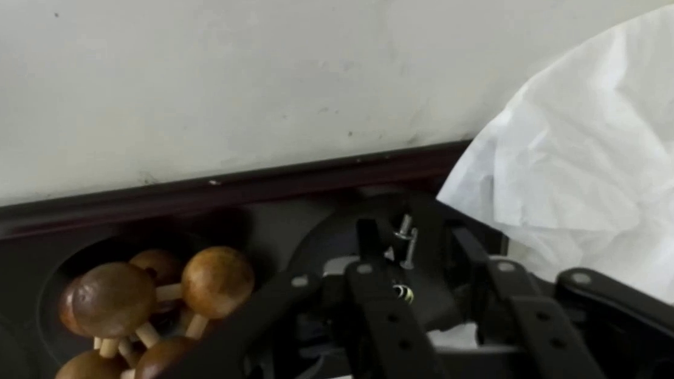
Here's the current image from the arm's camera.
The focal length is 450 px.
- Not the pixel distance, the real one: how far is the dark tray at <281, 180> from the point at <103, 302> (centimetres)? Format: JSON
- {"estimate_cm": 7.0}
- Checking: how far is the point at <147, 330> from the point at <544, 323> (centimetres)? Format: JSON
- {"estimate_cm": 11.4}
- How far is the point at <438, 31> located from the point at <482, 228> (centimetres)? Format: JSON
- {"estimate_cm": 8.0}
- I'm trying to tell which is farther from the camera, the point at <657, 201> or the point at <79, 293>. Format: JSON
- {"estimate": "point at <657, 201>"}
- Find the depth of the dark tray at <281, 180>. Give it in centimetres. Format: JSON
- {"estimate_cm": 16.5}
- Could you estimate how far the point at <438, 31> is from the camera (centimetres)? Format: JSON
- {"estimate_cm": 15.4}
